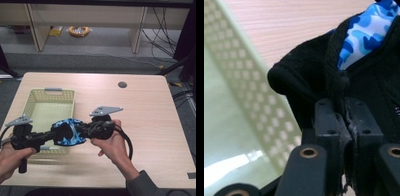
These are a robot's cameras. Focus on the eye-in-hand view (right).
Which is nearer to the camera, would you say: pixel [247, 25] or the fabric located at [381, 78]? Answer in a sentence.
Looking at pixel [247, 25] and the fabric located at [381, 78], what sits nearer the lens is the fabric located at [381, 78].
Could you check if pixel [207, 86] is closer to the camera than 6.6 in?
No
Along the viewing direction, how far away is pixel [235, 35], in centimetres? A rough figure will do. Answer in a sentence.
Pixel [235, 35] appears at a camera distance of 23 cm.
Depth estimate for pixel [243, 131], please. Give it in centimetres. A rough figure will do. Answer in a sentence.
The camera is separated from pixel [243, 131] by 25 cm.
